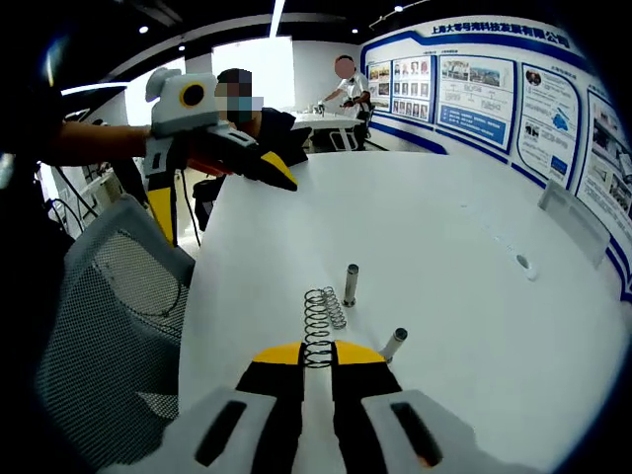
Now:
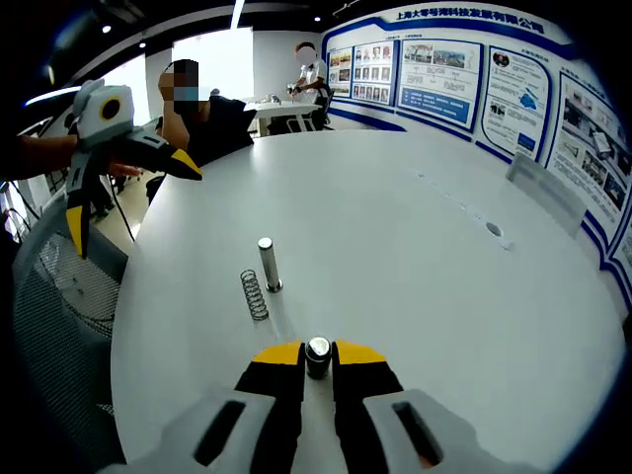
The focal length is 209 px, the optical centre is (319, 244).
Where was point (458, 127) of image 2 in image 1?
[495, 148]
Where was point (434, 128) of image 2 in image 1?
[471, 148]
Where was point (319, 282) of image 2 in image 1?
[383, 301]
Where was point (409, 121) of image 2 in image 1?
[448, 140]
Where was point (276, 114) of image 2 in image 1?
[319, 126]
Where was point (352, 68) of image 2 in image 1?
[391, 82]
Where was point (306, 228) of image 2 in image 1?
[370, 252]
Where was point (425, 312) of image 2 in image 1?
[462, 329]
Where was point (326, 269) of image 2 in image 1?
[388, 289]
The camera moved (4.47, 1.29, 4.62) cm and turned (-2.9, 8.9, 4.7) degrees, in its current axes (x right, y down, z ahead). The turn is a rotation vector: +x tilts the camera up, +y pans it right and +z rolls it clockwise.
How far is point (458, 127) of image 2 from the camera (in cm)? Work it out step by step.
Same point in image 1: (495, 148)
Lens distortion: too large to triangulate
Depth by eye ≈ 155.8 cm
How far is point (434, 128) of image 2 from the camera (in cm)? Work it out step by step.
Same point in image 1: (471, 148)
Lens distortion: too large to triangulate
Depth by eye ≈ 186.3 cm
